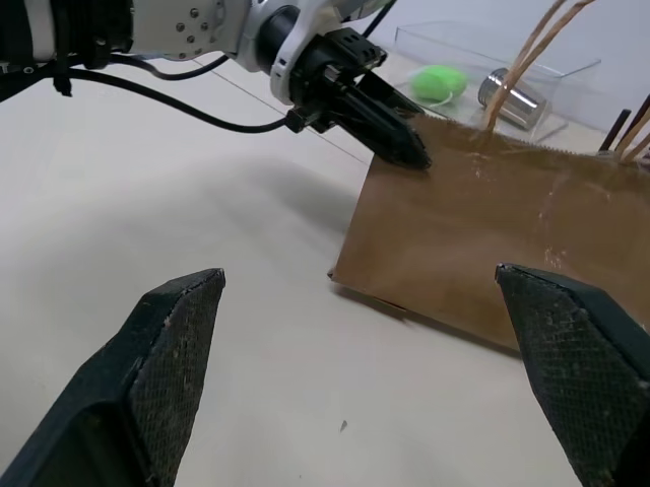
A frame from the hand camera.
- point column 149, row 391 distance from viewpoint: 6 cm
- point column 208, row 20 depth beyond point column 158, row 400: 17 cm
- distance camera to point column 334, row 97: 25 cm
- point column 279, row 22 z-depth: 25 cm
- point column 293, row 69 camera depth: 24 cm
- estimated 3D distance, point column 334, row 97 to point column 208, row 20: 9 cm
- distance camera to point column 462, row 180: 25 cm
